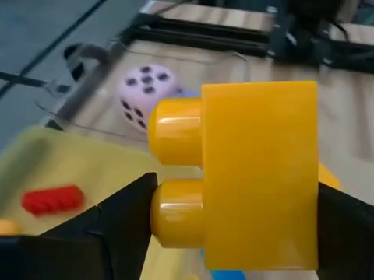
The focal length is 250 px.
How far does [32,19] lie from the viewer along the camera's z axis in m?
2.335

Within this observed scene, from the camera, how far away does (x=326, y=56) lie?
47.3cm

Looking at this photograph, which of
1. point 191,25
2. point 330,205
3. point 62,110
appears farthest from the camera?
point 191,25

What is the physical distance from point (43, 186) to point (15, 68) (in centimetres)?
196.1

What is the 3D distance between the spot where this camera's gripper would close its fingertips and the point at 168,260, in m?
0.227

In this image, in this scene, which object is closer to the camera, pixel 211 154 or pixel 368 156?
pixel 211 154

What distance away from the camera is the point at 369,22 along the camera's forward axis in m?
1.838

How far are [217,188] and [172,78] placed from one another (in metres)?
0.305

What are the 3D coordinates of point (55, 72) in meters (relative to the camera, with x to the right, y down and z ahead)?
(-0.929, -0.483, 1.846)

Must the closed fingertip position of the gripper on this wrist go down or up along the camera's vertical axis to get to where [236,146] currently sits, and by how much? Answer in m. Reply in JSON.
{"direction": "up", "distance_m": 0.018}

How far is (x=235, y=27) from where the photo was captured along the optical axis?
56.5 centimetres

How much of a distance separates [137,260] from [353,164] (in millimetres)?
379

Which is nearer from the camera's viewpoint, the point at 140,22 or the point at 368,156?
the point at 368,156

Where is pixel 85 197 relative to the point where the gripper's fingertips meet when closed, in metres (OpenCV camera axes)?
(-0.154, 0.058, 0.244)

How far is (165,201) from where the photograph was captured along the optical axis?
9.0cm

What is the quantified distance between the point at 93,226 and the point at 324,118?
435 mm

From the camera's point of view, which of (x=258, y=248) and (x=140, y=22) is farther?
(x=140, y=22)

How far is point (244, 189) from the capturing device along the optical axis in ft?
0.272

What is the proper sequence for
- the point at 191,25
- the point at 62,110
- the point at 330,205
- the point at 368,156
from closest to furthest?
the point at 330,205 → the point at 368,156 → the point at 62,110 → the point at 191,25

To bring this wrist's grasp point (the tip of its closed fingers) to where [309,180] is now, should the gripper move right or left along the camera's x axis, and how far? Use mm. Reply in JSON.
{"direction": "right", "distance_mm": 23}

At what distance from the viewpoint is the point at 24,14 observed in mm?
2403

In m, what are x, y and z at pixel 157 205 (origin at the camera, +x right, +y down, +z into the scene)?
(-0.011, 0.023, 0.091)

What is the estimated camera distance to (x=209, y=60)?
0.525 metres

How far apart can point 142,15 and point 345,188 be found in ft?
1.847

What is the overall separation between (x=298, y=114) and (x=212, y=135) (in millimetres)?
29

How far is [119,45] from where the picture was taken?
53.8cm

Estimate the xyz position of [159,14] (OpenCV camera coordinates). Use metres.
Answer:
(-0.067, -0.310, 0.627)
